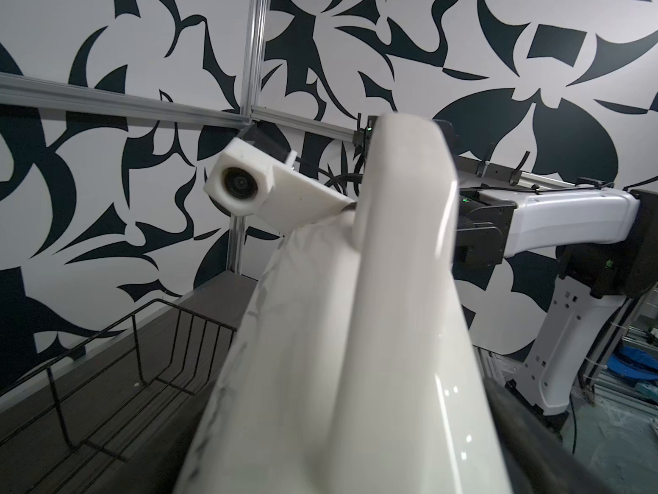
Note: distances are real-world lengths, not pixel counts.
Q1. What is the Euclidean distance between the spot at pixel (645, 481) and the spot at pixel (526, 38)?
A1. 83.3 cm

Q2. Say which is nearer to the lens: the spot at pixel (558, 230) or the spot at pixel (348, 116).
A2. the spot at pixel (558, 230)

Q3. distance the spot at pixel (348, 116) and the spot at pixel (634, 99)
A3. 59.3 cm

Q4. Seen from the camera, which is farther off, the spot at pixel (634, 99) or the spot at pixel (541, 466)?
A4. the spot at pixel (634, 99)

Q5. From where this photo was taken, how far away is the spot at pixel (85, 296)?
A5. 54.8 cm

